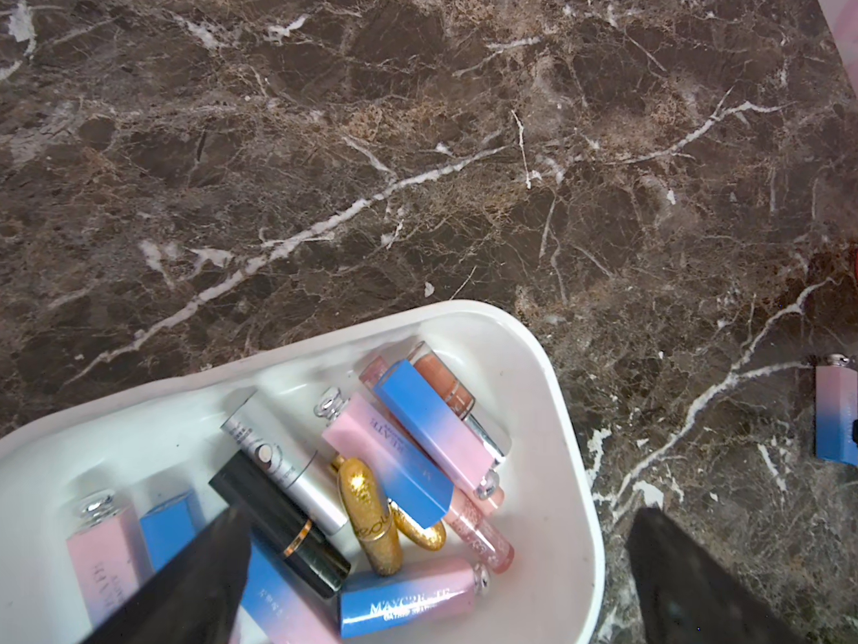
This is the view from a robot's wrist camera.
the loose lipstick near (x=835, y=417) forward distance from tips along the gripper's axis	20.1 cm
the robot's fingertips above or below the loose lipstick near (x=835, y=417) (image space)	below
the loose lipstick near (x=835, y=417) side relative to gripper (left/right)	right
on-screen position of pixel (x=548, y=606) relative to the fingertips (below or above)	below
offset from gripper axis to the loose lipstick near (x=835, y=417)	31.7 cm to the right / 15.8 cm down
